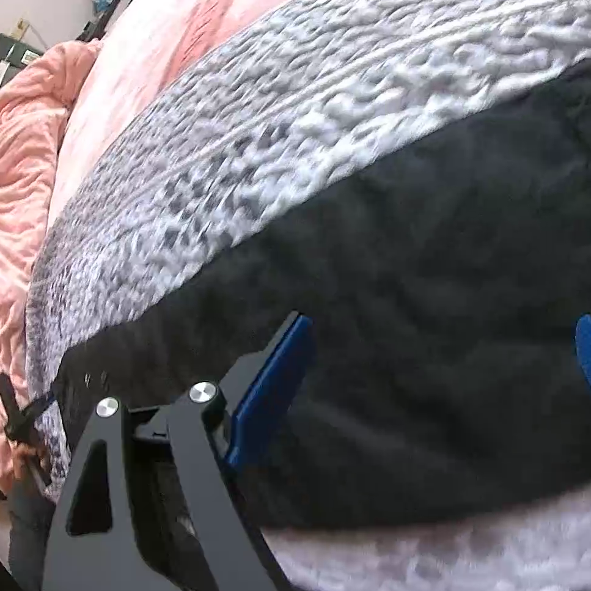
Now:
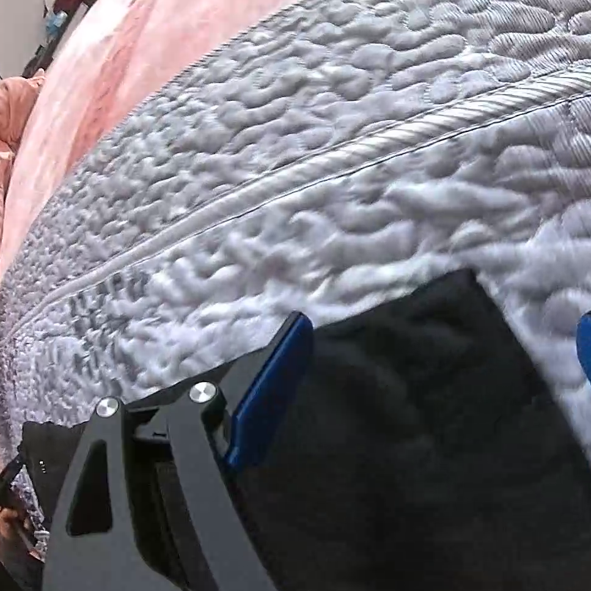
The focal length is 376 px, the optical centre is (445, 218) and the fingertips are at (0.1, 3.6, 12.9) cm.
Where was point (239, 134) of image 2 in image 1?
[394, 13]
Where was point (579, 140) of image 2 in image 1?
out of view
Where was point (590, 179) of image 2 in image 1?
out of view
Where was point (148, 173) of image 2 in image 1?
[287, 52]
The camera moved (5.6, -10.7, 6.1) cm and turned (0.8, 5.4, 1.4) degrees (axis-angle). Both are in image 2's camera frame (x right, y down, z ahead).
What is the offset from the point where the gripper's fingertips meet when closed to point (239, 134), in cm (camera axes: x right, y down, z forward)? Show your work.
Same point in image 1: (394, 13)
Lens distortion: too large to triangulate
Depth by eye ≈ 20.0 cm
Right of the camera ≈ -12.5 cm
Down from the camera ≈ -5.1 cm
Offset = (right, down, depth) - fingertips = (-12.5, -5.1, 20.0) - (0.1, 3.6, 12.9) = (-12.6, -8.7, 7.1) cm
Between the fingers? no
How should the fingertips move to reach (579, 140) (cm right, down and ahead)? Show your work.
Same point in image 1: out of view, so can't triangulate
Depth by eye ≈ 15.0 cm
Right of the camera ≈ 5.7 cm
Down from the camera ≈ -3.3 cm
Offset = (right, down, depth) - fingertips = (5.7, -3.3, 15.0) - (0.1, 3.6, 12.9) = (5.6, -6.9, 2.1) cm
Between the fingers? no
